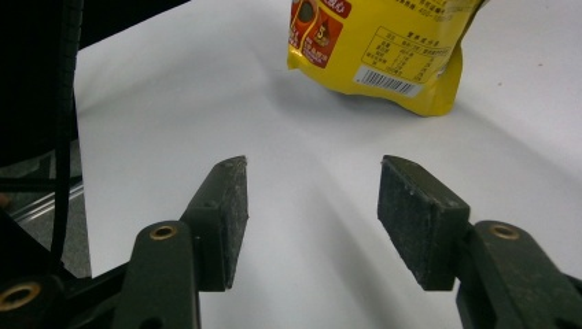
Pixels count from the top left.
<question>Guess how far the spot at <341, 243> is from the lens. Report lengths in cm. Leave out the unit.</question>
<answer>14.2</answer>
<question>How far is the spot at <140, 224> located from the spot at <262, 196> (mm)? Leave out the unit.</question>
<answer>75</answer>
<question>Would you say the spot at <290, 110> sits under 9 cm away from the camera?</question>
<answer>No.</answer>
